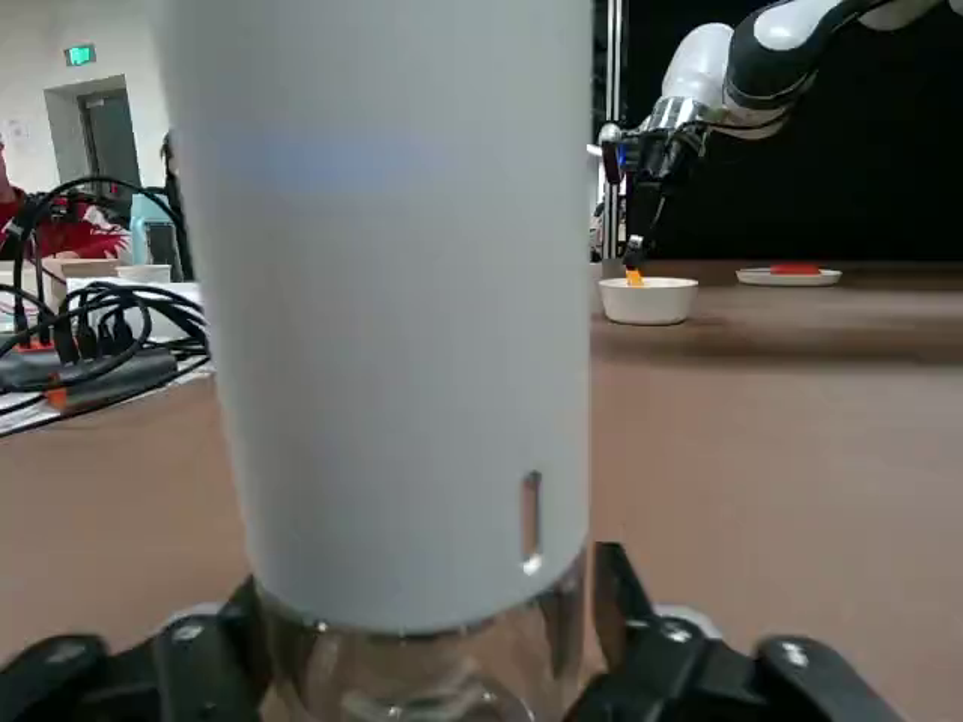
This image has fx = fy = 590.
<question>How far is the oil bottle located at (375, 301) laterally from where the fingertips are? [inches] Tell me briefly.</question>
<answer>0.2 inches to the left to line up with the oil bottle located at (375, 301).</answer>
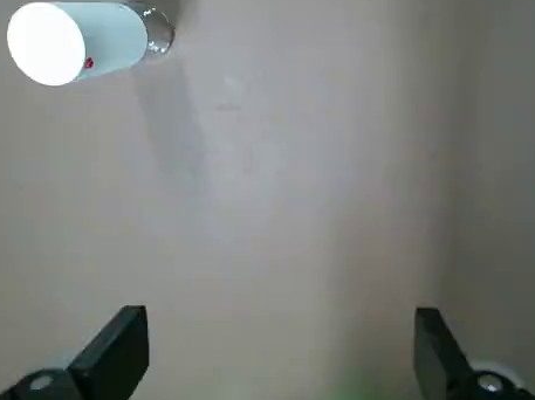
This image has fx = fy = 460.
<question>How far is the pot located at (83, 42) laterally from where the fingertips are? [inches] Tell me briefly.</question>
<answer>6.3 inches to the left to line up with the pot located at (83, 42).</answer>
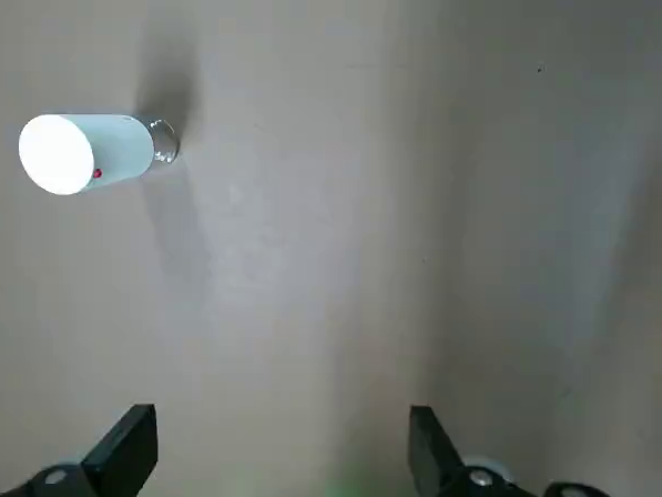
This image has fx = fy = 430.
<question>How far is the oil pot located at (91, 152) laterally from where the fingertips are? [inches] Tell me briefly.</question>
<answer>6.3 inches to the left to line up with the oil pot located at (91, 152).</answer>
